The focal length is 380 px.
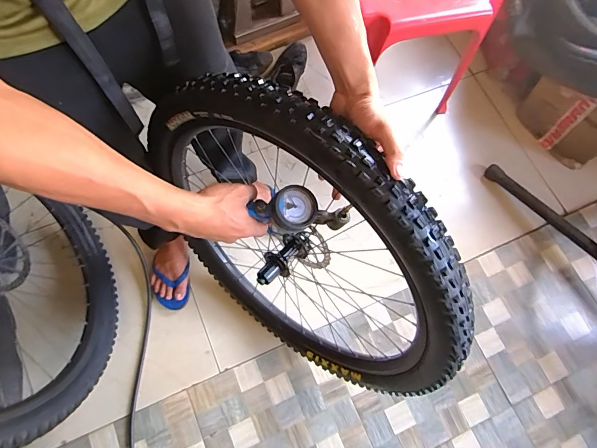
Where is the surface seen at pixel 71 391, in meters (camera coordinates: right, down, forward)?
(-0.477, 0.352, 0.793)

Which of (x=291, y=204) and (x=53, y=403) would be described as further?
(x=53, y=403)

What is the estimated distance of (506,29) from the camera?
1247 millimetres

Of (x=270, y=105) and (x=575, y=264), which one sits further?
(x=575, y=264)

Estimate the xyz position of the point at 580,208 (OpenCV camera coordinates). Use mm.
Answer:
(912, -49, 1217)

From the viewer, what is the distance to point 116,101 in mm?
574

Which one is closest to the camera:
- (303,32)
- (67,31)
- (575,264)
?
(67,31)

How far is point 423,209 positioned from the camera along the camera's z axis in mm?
467

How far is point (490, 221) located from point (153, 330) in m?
1.08

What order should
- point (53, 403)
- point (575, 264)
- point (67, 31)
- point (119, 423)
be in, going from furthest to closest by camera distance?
point (575, 264) → point (119, 423) → point (53, 403) → point (67, 31)

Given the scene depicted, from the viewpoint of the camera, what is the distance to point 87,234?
1.07 metres

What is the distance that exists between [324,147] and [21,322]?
80.2 centimetres

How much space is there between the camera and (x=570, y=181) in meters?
1.26

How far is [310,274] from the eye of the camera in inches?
32.37

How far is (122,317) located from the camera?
1059mm

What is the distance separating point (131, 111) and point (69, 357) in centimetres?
61.0

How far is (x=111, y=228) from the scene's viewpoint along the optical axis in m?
1.13

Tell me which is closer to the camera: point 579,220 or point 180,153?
point 180,153

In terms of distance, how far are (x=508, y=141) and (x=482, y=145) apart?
0.08m

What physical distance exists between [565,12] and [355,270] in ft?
3.01

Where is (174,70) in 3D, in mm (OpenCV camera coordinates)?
(-195, -241, 592)

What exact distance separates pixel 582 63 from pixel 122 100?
1.17 meters

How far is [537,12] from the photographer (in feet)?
3.63
